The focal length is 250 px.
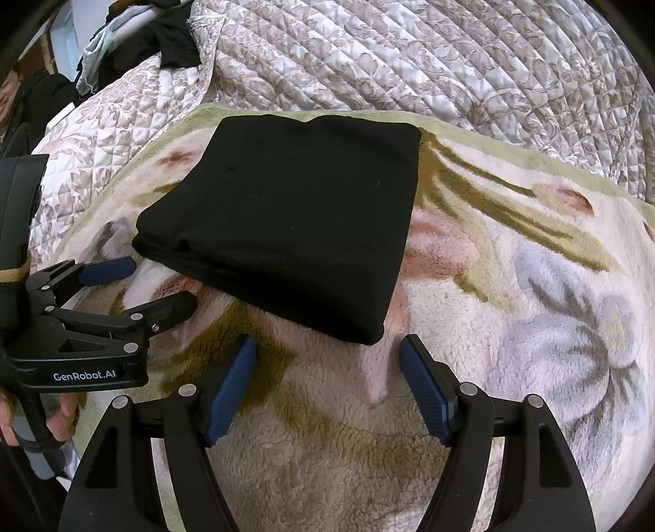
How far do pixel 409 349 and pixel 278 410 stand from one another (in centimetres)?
6.4

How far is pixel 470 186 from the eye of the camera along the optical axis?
0.187m

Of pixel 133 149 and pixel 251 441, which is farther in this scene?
pixel 133 149

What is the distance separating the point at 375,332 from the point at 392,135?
0.164m

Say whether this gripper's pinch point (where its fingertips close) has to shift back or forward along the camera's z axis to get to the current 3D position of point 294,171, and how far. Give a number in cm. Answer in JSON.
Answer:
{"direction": "forward", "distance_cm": 3.1}

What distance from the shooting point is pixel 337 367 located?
111 mm

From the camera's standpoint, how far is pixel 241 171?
0.182 metres

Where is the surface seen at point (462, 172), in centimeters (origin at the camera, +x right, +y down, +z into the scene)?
(12.9, -9.6, 19.8)

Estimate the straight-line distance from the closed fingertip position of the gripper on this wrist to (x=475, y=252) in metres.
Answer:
0.110

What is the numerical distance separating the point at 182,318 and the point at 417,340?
124mm

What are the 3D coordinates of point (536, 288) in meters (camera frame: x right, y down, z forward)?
(0.135, 0.009, 0.120)

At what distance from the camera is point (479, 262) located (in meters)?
0.138

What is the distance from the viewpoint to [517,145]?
260mm

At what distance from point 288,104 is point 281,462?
18.21 inches

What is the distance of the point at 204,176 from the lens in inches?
7.53

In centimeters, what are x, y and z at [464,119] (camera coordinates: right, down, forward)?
(20.1, -22.6, 27.3)

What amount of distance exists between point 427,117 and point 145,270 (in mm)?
355

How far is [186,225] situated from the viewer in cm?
15.0

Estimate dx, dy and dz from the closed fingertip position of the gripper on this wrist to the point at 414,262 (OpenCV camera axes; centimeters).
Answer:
(5.1, -4.4, 1.2)

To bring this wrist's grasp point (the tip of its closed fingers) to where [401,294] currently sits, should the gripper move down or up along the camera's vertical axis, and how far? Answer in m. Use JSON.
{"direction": "up", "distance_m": 0.026}

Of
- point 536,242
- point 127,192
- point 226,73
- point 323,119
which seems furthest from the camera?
point 226,73

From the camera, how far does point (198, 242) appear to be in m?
0.125

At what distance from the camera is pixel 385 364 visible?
11.0 centimetres

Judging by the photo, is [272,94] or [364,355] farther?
[272,94]

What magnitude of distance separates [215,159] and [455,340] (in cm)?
23.8

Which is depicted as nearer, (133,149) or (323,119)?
(323,119)

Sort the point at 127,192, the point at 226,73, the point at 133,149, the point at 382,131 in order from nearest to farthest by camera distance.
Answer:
the point at 382,131 < the point at 127,192 < the point at 133,149 < the point at 226,73
